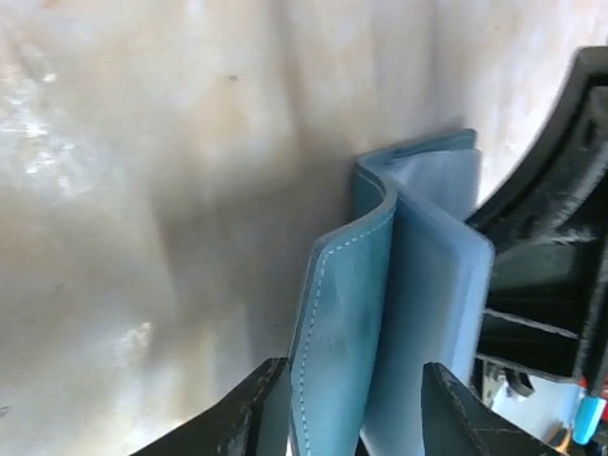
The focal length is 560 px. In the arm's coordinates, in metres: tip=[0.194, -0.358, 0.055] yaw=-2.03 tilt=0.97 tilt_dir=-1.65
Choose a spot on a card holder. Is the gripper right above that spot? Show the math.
Card holder: pixel (398, 265)
Going straight down, the gripper lands at: (323, 363)
Gap right in the image ≈ 0.036 m
Gap up in the image ≈ 0.015 m
Image right, in the arm's axes = (cos(yaw), sin(yaw)) = (cos(-2.03), sin(-2.03)) = (-0.443, -0.896)
Image up, in the arm's axes = (-sin(yaw), cos(yaw)) = (0.896, -0.443)
Move = gap right × image right + gap up × image up = 0.036 × (-0.443, -0.896) + 0.015 × (0.896, -0.443) = (-0.003, -0.039) m
New position = tip + move = (0.194, -0.358) + (-0.003, -0.039) = (0.191, -0.397) m
Length of the move = √((-0.003)² + (-0.039)²) = 0.039 m
Lined up (within 0.02 m)? 0.039 ≥ 0.02, so no
